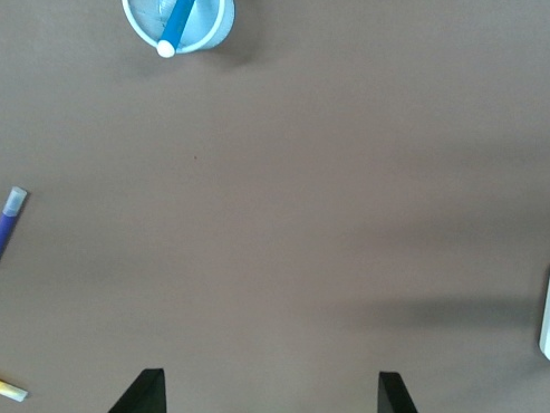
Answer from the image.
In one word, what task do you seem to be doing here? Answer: Tidying
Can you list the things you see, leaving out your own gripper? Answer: A light blue cup, marker-like sticks, a white object
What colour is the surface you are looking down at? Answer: Greyish brown
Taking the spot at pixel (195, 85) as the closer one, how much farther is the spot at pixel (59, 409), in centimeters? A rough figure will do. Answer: 16 cm
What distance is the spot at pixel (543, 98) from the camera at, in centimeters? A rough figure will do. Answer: 49 cm
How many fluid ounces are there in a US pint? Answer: 16 fluid ounces
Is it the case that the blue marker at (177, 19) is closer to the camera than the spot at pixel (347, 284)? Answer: Yes
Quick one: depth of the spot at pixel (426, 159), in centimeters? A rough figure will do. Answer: 52 cm
